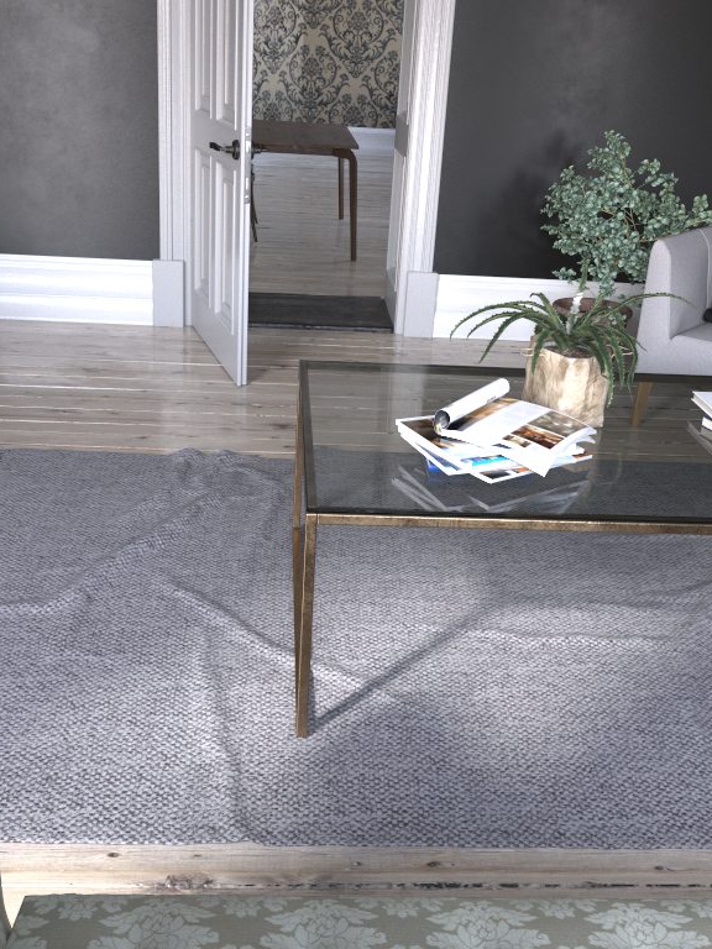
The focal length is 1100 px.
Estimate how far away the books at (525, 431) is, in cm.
251.1
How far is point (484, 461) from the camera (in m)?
2.499
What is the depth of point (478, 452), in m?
2.499
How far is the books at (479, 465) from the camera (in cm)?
251.8
